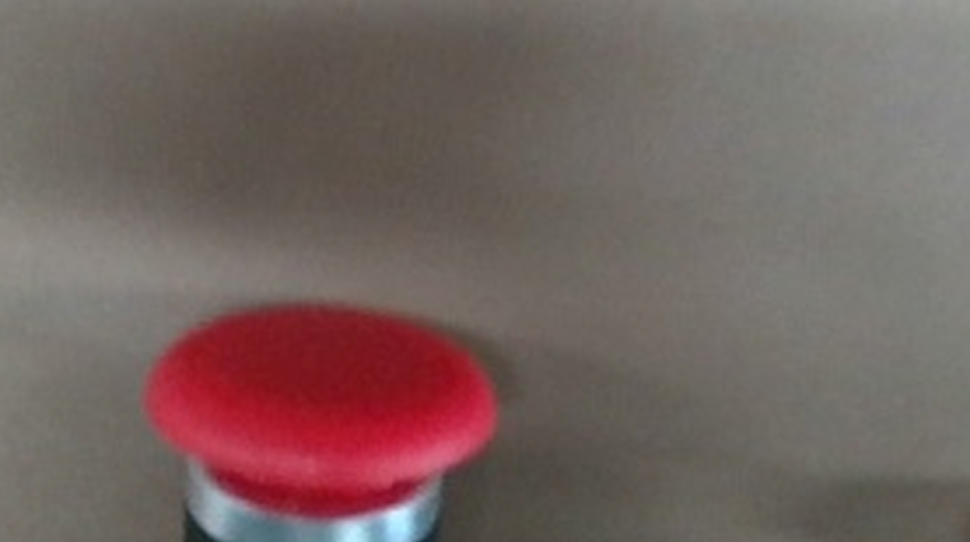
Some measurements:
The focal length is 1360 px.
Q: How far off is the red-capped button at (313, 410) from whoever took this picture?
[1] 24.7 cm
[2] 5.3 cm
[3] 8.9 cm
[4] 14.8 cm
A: [4]
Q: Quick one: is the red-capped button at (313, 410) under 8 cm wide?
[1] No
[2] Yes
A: [2]
